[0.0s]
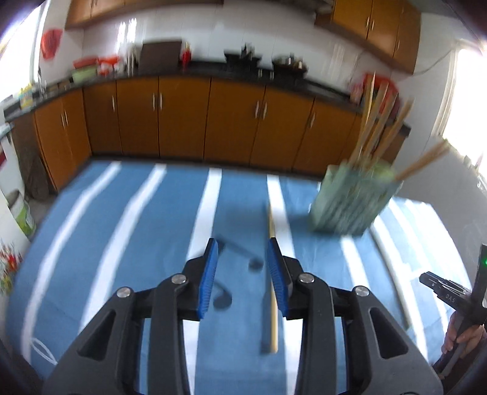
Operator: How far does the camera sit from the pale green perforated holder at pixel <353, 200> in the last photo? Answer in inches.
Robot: Approximately 10.0 in.
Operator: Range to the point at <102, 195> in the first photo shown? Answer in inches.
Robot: Approximately 12.0 in.
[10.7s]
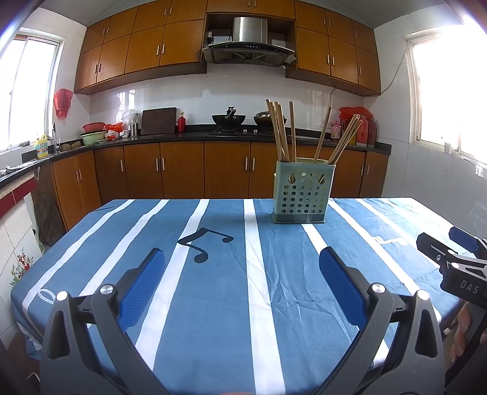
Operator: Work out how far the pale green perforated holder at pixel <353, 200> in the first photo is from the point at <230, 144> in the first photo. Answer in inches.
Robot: Approximately 49.8 in.
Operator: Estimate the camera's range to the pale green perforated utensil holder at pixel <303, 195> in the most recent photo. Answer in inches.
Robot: Approximately 15.7 in.
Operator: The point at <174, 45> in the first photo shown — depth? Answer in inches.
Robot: Approximately 47.2 in.
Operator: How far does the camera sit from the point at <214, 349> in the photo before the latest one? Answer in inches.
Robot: Approximately 6.2 in.
